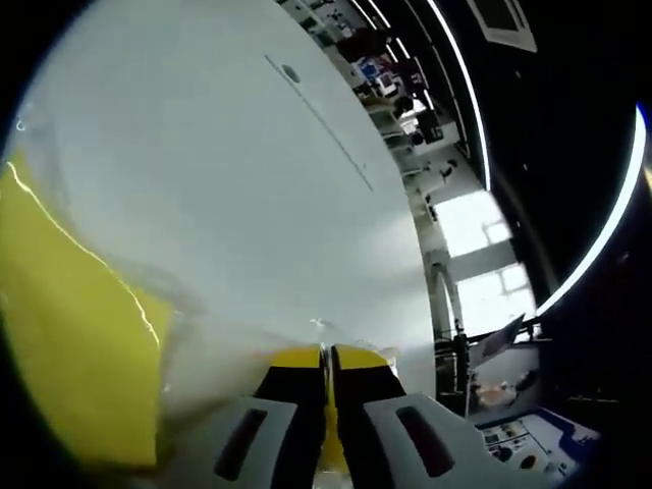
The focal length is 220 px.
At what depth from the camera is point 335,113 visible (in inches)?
14.08

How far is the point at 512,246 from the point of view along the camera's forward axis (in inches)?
141.75

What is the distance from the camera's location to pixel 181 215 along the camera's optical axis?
83mm

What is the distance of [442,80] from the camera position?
376.4 cm

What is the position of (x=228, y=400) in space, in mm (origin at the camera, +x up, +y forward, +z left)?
(-72, 72, 47)

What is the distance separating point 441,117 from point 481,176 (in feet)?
7.08

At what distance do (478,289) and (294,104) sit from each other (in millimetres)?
4913

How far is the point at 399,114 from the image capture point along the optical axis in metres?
2.09

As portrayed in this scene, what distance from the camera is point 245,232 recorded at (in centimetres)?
11.6

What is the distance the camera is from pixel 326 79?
410 millimetres

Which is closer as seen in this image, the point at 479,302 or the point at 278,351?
the point at 278,351

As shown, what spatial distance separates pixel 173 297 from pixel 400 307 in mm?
330

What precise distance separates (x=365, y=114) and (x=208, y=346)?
853mm

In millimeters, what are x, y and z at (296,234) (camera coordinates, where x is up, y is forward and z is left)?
(7, 156, 24)

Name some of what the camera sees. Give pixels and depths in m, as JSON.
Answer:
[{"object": "tabletop", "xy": [204, 153], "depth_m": 0.101}]

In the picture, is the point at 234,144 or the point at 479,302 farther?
the point at 479,302

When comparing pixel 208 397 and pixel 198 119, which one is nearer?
pixel 208 397

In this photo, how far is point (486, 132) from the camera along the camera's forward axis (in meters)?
3.15
